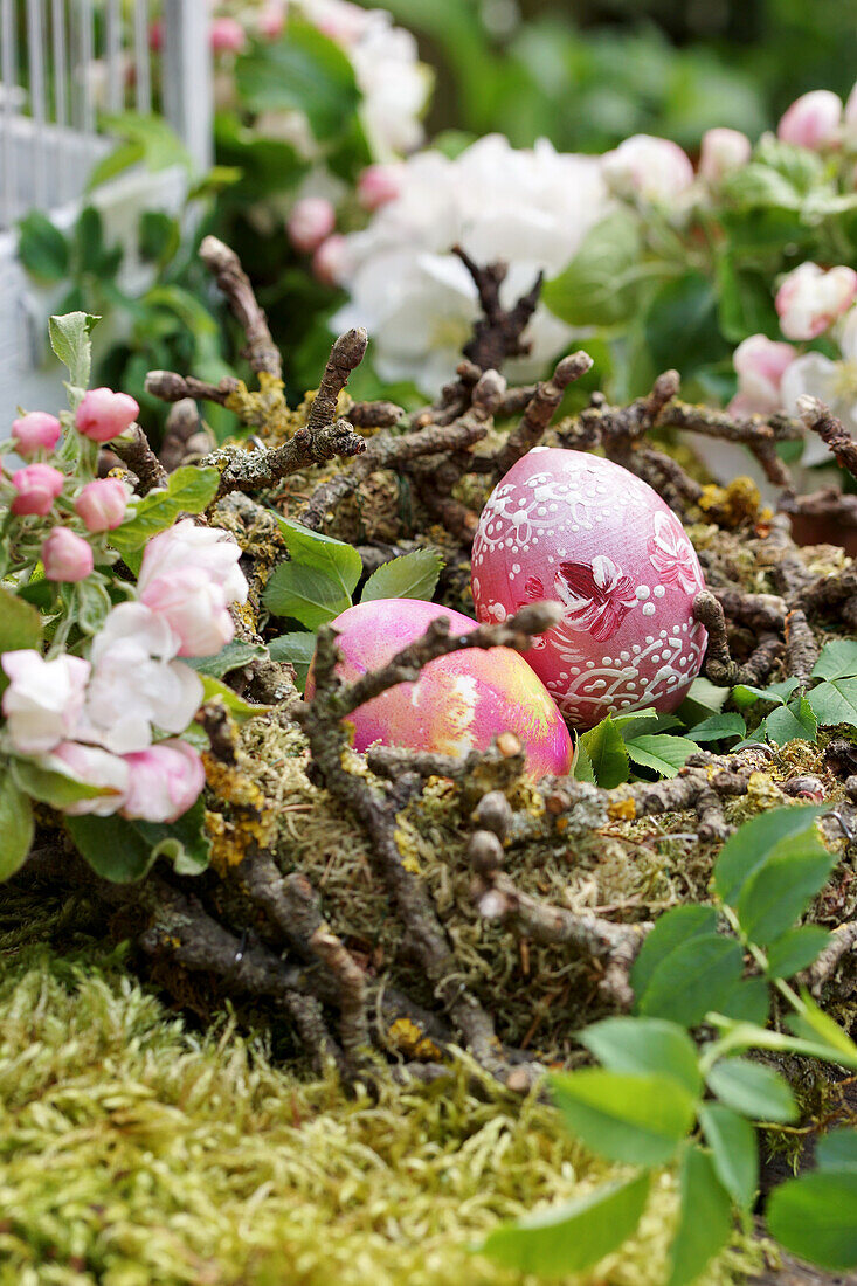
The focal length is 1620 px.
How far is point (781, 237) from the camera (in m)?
0.498
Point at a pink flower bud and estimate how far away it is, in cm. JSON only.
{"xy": [648, 168], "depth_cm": 52.6}
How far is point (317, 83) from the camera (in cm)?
60.6
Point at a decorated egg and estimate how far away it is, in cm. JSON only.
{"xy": [593, 582], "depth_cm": 33.1}
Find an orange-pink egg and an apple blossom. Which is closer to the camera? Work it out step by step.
Orange-pink egg: at (448, 689), depth: about 31.1 cm
Apple blossom: at (194, 555), depth: about 27.8 cm
Compare the depths: 27.8 < 31.1
Answer: apple blossom
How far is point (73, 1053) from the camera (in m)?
0.270
